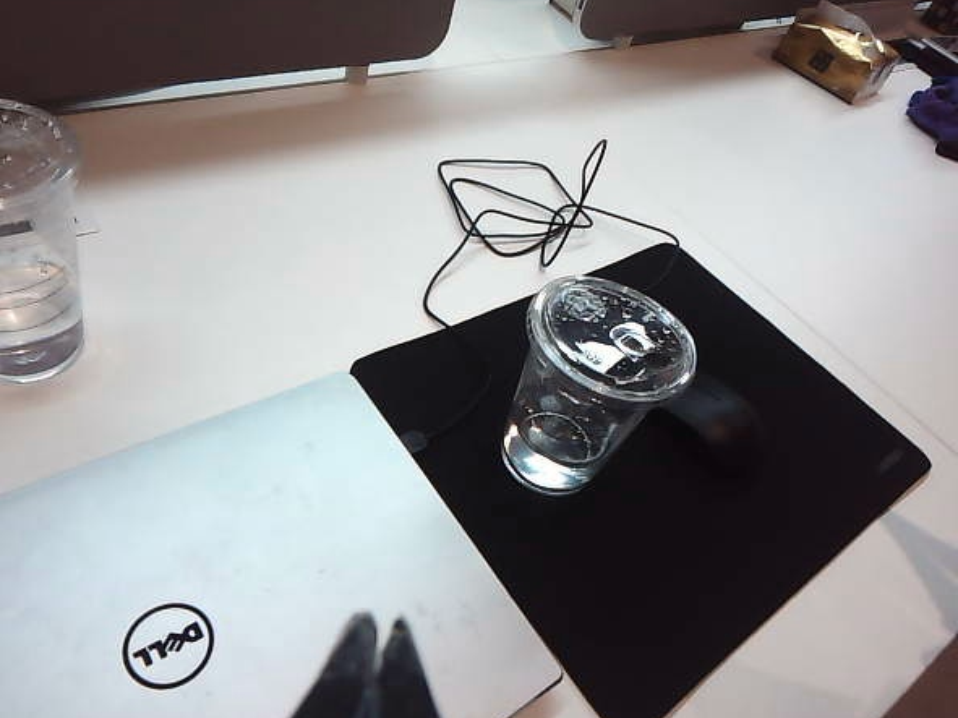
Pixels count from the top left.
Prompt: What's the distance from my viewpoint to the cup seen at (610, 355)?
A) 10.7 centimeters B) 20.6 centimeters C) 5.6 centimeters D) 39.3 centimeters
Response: D

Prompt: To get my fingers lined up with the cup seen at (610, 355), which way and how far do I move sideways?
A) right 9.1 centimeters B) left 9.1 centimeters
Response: A

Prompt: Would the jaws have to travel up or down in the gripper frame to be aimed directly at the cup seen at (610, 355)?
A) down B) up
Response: A

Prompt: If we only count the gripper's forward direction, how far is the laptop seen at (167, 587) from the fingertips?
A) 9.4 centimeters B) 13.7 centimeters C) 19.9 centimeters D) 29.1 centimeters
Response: C

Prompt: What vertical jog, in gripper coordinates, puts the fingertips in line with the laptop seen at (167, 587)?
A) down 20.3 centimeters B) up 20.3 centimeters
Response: A

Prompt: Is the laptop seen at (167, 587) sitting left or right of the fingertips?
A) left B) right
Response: A

